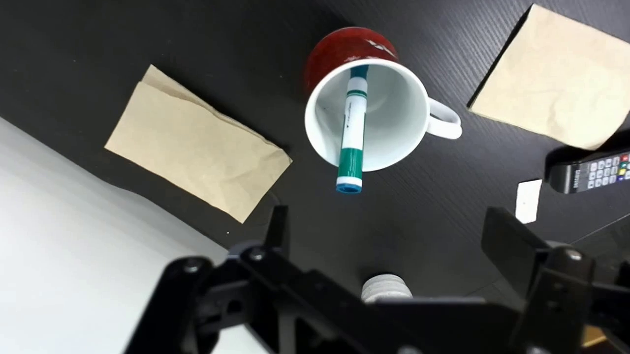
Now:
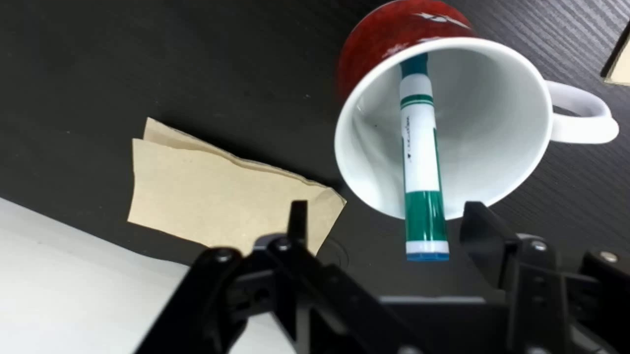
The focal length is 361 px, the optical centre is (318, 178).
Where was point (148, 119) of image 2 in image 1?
[151, 66]
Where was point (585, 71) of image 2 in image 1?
[458, 100]
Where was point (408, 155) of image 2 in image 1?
[347, 126]
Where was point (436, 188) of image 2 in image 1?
[360, 148]
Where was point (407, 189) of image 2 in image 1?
[343, 146]
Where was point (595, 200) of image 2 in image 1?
[454, 190]
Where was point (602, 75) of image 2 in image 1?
[467, 106]
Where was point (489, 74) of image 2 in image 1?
[402, 88]
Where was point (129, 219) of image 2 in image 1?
[106, 146]
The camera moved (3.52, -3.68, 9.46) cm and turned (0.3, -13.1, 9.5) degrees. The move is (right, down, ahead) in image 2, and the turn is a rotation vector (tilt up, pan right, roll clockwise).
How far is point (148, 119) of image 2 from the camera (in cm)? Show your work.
Same point in image 1: (151, 66)
Lens distortion: small
Corrected for the turn = (151, 66) rotated by (-0.3, 13.1, -9.5) degrees = (229, 97)
Disparity in x = 229 - 148 = 81 px
Pixels from centre = 229 - 318 = -89 px
Depth = (focal length · move right - pixels from centre · move ahead) / disparity = (361 · 3.52 - (-89) · 9.46) / 81 = (1270.72 - (-841.94)) / 81 = 2112.66 / 81 = 26.1 cm
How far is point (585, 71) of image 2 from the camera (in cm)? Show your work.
Same point in image 1: (458, 100)
Lens distortion: small
Corrected for the turn = (458, 100) rotated by (-0.3, 13.1, -9.5) degrees = (546, 60)
Disparity in x = 546 - 585 = -39 px
Pixels from centre = 546 - 318 = 228 px
Depth = (focal length · move right - pixels from centre · move ahead) / disparity = (361 · 3.52 - 228 · 9.46) / (-39) = (1270.72 - 2156.88) / (-39) = -886.16 / (-39) = 22.7 cm
